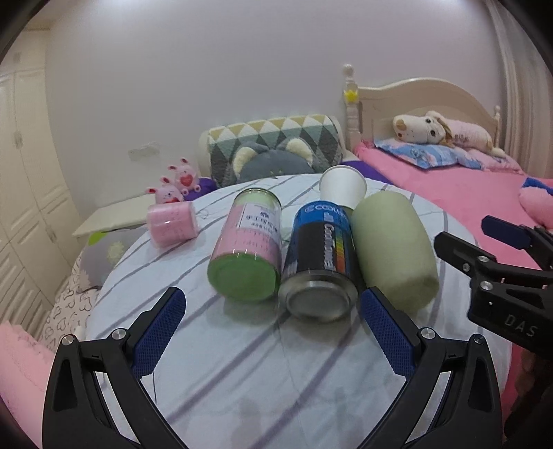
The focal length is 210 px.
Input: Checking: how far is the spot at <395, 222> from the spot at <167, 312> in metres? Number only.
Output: 0.179
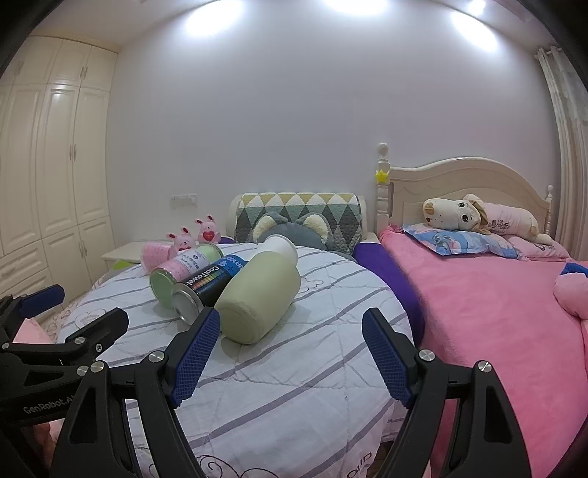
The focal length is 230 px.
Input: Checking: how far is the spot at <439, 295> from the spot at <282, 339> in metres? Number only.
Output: 0.568
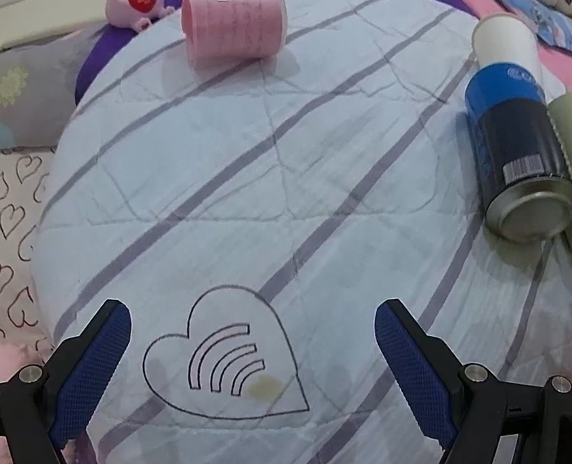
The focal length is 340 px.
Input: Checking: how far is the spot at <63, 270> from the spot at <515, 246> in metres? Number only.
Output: 0.260
